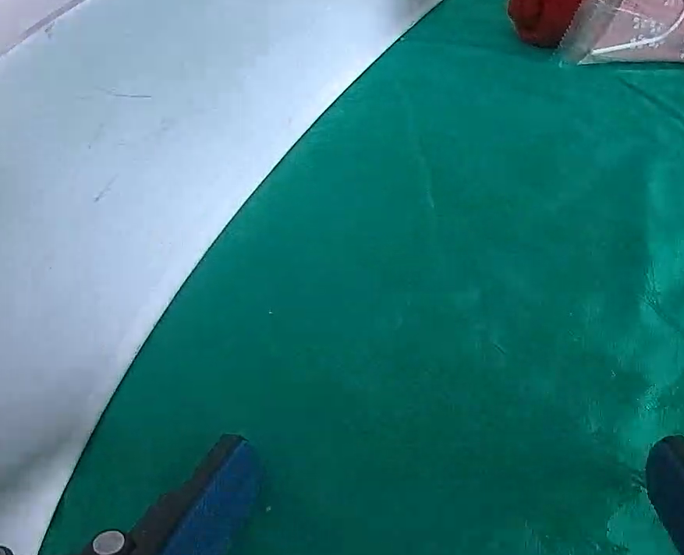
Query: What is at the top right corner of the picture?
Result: a clear plastic packet with pink inside
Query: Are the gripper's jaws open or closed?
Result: open
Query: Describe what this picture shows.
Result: A gripper's two blue and black fingers reach over a shiny green surface beside a curved white panel, with a red item and a clear and pink packet at the far edge.
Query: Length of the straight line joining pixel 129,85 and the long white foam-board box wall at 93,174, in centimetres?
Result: About 2.5 cm.
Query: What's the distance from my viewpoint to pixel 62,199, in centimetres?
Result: About 10.6 cm.
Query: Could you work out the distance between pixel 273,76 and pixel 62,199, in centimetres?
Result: About 9.9 cm.
